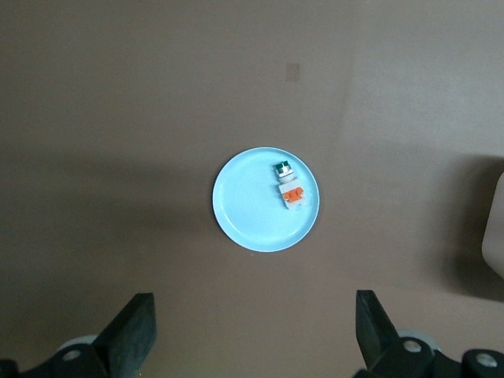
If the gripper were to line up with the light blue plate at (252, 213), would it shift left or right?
left

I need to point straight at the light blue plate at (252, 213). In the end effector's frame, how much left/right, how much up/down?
4.0 centimeters to the left, 5.6 centimeters down

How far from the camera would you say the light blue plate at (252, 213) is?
around 61.0 centimeters

